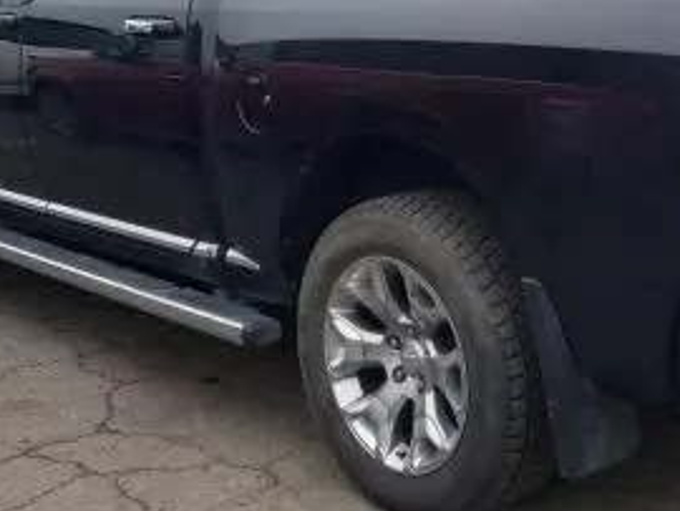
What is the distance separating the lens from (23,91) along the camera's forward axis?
4.52 m

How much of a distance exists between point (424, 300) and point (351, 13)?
2.43ft

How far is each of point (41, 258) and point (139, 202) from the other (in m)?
0.57

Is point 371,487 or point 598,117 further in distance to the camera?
point 371,487

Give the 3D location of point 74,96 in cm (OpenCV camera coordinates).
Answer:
(-86, -52, 423)

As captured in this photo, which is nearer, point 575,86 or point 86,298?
point 575,86

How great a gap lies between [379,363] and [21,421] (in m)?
1.33

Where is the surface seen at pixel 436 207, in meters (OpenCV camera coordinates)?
(0.24, -0.12, 3.13)

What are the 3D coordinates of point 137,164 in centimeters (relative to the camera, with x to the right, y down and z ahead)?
(-62, -28, 402)

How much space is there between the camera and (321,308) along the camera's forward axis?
11.4 ft

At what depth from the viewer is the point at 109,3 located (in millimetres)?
4023

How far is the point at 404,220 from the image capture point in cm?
314

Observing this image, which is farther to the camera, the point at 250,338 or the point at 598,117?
the point at 250,338

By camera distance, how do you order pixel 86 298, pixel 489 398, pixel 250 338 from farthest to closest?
1. pixel 86 298
2. pixel 250 338
3. pixel 489 398

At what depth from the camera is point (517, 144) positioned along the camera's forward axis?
109 inches

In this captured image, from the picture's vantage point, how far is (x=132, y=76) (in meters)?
3.93

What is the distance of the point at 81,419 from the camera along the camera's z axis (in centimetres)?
415

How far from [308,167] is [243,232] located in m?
0.39

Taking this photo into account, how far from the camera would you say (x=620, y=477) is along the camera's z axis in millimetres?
3596

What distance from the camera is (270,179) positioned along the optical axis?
11.6 feet

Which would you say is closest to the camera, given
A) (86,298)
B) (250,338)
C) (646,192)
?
(646,192)

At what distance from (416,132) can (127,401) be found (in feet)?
5.55

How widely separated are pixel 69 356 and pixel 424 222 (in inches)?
81.0
